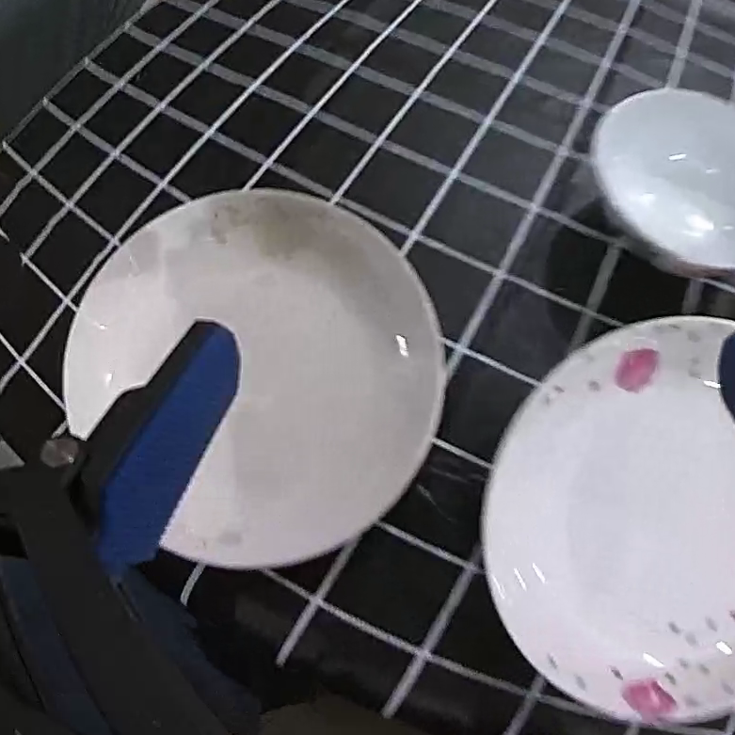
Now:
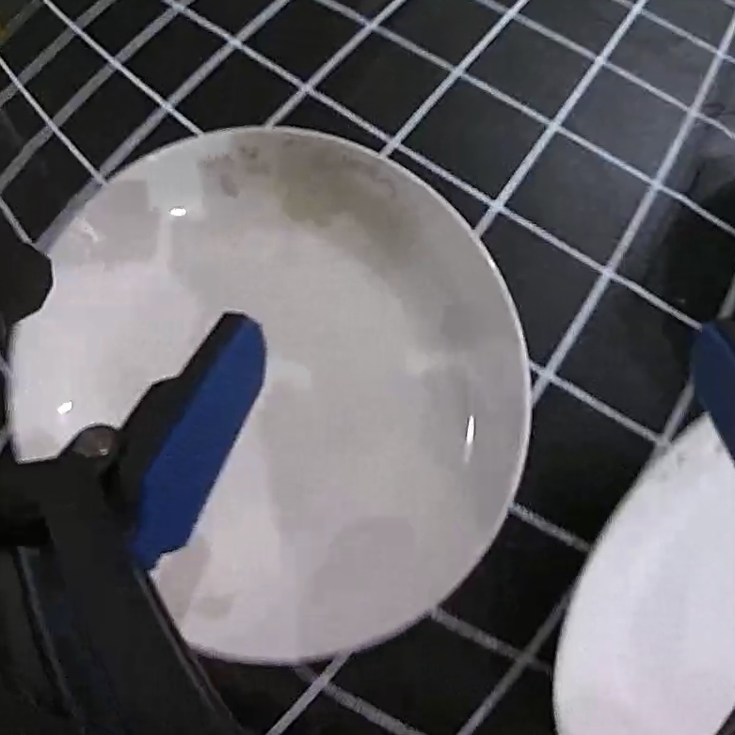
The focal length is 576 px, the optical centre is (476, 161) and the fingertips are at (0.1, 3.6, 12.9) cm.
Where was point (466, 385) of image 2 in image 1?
[396, 363]
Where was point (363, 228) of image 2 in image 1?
[319, 256]
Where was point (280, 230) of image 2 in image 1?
[259, 262]
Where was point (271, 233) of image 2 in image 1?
[252, 266]
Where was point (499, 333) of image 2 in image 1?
[419, 324]
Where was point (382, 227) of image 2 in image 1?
[333, 255]
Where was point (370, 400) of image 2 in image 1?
[329, 381]
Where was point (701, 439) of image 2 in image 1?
[568, 378]
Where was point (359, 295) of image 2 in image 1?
[317, 305]
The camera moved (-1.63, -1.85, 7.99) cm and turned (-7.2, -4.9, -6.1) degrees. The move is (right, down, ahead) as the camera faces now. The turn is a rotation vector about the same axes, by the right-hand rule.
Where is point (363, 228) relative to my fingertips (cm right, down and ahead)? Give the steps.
Match in image 1: (319, 256)
Lens distortion: small
Corrected for the turn = (319, 256) rotated by (7.2, 4.9, 6.1) degrees = (367, 168)
Disparity in y = 168 − 228 = -60 px
Pixels from centre = 168 − 161 = 7 px
Depth = (focal length × move down − pixels from centre × move ahead) / disparity = (576 × (-1.85) − 7 × 7.99) / (-60) = (-1065.6 − 55.93) / (-60) = -1121.53 / (-60) = 18.7 cm
Right of the camera = (x − centre x) × depth / focal length = (363 − 476) × 18.7 / 576 = -3.7 cm
Down from the camera = (y − centre y) × depth / focal length = (228 − 161) × 18.7 / 576 = 2.2 cm
Offset = (right, down, depth) − fingertips = (-3.7, 2.2, 18.7) − (0.1, 3.6, 12.9) = (-3.8, -1.4, 5.8) cm
If I closed now, would that point be between the fingertips? no
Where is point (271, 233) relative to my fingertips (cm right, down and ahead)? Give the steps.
Match in image 1: (252, 266)
Lens distortion: significant, but it mostly cancels in the depth
Corrected for the turn = (252, 266) rotated by (7.2, 4.9, 6.1) degrees = (304, 170)
Disparity in y = 170 − 233 = -63 px
Pixels from centre = 170 − 161 = 9 px
Depth = (focal length × move down − pixels from centre × move ahead) / disparity = (576 × (-1.85) − 9 × 7.99) / (-63) = (-1065.6 − 71.91) / (-63) = -1137.51 / (-63) = 18.1 cm
Right of the camera ≈ -6.8 cm
Down from the camera ≈ 2.4 cm
Offset = (right, down, depth) − fingertips = (-6.8, 2.4, 18.1) − (0.1, 3.6, 12.9) = (-6.9, -1.2, 5.2) cm
If I closed now, would that point be between the fingertips? no
